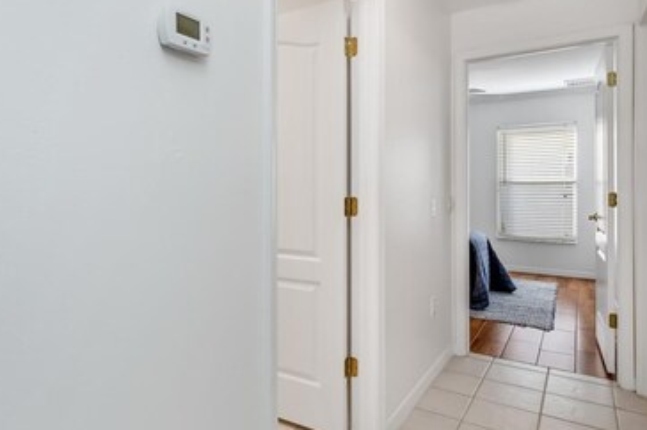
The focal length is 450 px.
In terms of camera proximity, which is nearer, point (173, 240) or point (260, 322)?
point (173, 240)

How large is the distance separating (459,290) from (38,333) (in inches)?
123

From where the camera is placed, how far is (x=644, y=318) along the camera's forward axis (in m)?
3.03

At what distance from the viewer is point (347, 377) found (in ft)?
7.51

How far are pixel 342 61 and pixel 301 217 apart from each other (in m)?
0.79

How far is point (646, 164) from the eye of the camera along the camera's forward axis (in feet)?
9.73

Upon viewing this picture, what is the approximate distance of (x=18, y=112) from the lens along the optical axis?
2.26 feet

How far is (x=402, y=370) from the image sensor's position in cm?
258

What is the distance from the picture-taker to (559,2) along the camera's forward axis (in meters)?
3.12

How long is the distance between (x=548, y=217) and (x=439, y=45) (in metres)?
4.14

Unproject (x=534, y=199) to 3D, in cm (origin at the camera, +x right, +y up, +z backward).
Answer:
(269, 23, -665)

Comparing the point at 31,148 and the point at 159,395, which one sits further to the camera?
the point at 159,395

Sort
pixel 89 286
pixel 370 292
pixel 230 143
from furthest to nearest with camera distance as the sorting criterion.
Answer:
pixel 370 292 > pixel 230 143 > pixel 89 286

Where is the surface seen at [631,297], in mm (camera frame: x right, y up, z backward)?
(1736, -463, -3061)

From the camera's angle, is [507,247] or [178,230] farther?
[507,247]

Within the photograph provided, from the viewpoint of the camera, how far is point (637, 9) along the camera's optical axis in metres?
2.93

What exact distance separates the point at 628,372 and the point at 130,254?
10.4 ft

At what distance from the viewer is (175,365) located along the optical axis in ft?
3.48

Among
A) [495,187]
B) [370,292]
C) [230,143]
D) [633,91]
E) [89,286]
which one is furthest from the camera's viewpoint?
[495,187]

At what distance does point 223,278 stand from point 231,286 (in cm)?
5

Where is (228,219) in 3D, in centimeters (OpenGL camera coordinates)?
(-27, -1, -122)

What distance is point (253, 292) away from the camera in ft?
4.38

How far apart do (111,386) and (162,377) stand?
15 cm
